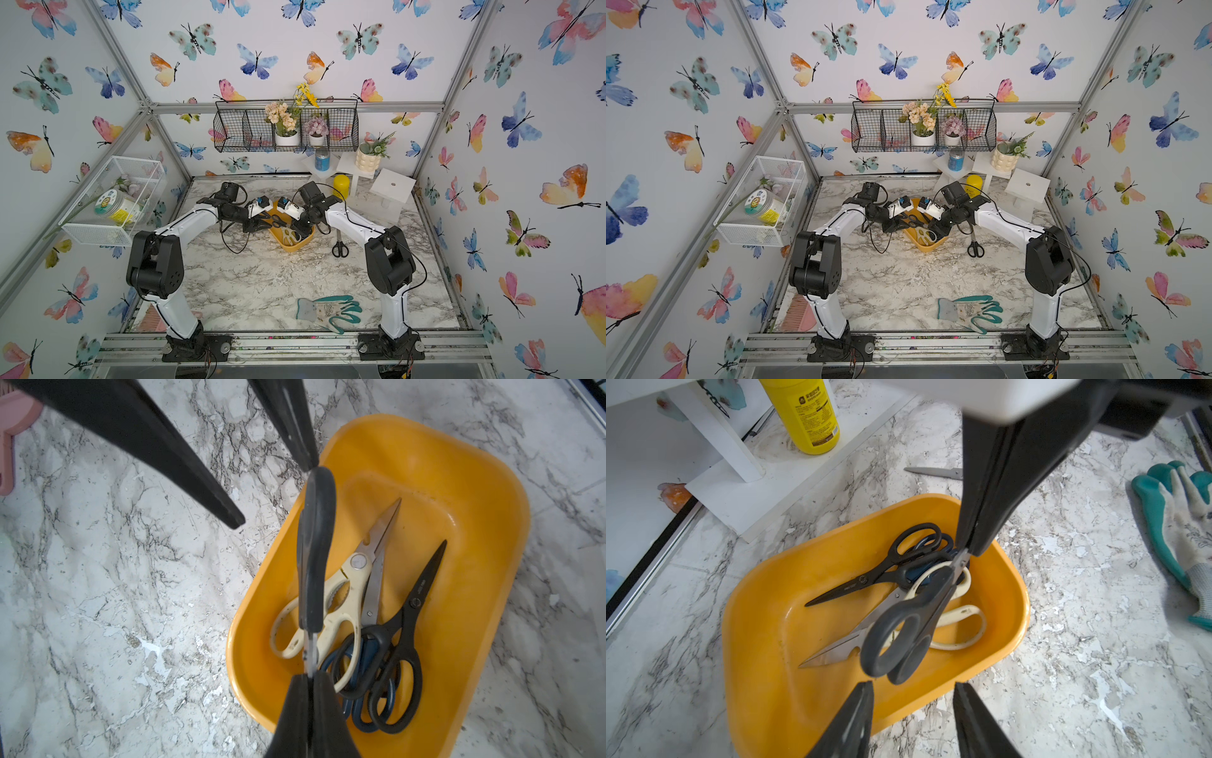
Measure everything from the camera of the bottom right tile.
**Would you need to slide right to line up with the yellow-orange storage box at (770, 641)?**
No.

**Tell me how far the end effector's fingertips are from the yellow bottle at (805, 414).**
327mm, roughly.

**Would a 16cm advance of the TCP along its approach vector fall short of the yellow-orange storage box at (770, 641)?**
No.

